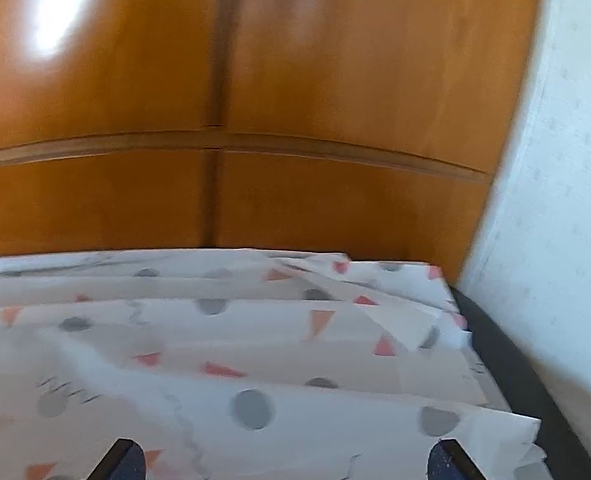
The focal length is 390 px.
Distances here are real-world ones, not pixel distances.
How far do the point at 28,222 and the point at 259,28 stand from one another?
33.8 centimetres

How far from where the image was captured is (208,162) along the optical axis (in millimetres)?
422

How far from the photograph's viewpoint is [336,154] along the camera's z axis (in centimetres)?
45.2

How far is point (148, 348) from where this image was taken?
0.32 metres

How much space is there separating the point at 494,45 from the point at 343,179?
0.28 m

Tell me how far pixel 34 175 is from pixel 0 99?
0.343 ft

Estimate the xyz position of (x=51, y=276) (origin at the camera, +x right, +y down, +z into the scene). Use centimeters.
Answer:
(-28.3, 2.7, 38.8)

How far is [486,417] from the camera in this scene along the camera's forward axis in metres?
0.23

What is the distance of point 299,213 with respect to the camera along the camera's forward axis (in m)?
0.47

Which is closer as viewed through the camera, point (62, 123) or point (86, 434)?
point (86, 434)

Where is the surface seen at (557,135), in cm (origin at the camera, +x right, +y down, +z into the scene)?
(33.3, -15.7, 40.8)

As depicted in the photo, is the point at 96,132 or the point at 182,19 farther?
the point at 96,132

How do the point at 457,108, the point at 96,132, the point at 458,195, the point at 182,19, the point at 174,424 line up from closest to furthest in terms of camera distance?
the point at 174,424, the point at 182,19, the point at 96,132, the point at 457,108, the point at 458,195

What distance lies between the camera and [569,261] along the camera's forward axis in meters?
0.39

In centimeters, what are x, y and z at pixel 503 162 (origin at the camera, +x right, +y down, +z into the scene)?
(29.7, -12.8, 50.2)

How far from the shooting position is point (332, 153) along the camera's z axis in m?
0.45

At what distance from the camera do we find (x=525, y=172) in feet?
1.54

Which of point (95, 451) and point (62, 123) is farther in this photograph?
point (62, 123)

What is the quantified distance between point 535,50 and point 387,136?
0.27m

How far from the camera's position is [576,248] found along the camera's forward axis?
14.98 inches

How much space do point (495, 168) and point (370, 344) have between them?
33.4 cm

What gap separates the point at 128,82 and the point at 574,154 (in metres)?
0.51

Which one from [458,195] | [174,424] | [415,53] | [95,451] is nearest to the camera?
[95,451]
